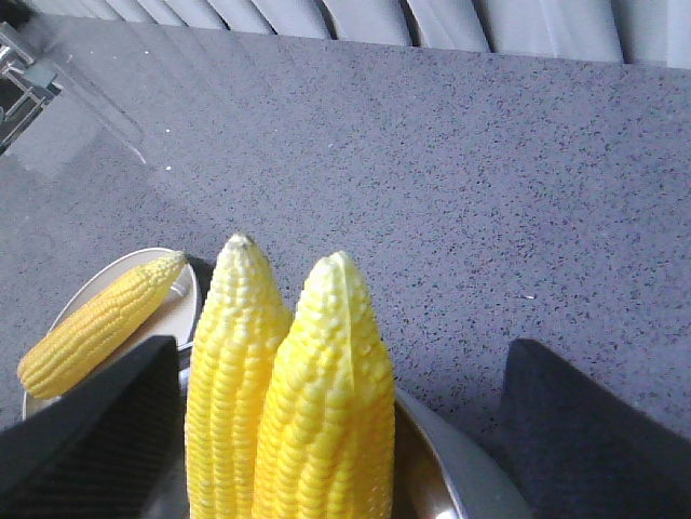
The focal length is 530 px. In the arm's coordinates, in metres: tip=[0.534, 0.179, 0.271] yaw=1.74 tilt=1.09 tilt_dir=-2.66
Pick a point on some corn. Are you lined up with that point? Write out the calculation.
Corn: at (68, 354)
Where the gripper would land if lowered vertically: (460, 457)
Gap right in the image ≈ -0.355 m
Gap up in the image ≈ 0.147 m
Image right, in the arm's axes = (cos(yaw), sin(yaw)) = (cos(1.74), sin(1.74)) = (-0.168, 0.986)
Image up, in the arm's axes = (-sin(yaw), cos(yaw)) = (-0.986, -0.168)
Move = gap right · image right + gap up · image up = -0.355 · (-0.168, 0.986) + 0.147 · (-0.986, -0.168) = (-0.085, -0.375) m
Target = tip + move = (0.534, 0.179) + (-0.085, -0.375) = (0.449, -0.196) m
Length of the move = √((-0.085)² + (-0.375)²) = 0.385 m
Lined up (within 0.02 m)? 0.385 ≥ 0.02, so no
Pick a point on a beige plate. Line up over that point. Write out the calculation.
Beige plate: at (174, 319)
Where the gripper would land if lowered vertically: (460, 457)
Gap right in the image ≈ -0.275 m
Gap up in the image ≈ 0.175 m
Image right, in the arm's axes = (cos(yaw), sin(yaw)) = (cos(1.74), sin(1.74)) = (-0.168, 0.986)
Image up, in the arm's axes = (-sin(yaw), cos(yaw)) = (-0.986, -0.168)
Move = gap right · image right + gap up · image up = -0.275 · (-0.168, 0.986) + 0.175 · (-0.986, -0.168) = (-0.126, -0.301) m
Target = tip + move = (0.534, 0.179) + (-0.126, -0.301) = (0.408, -0.122) m
Length of the move = √((-0.126)² + (-0.301)²) = 0.326 m
Already lined up (within 0.02 m)? 0.326 ≥ 0.02, so no
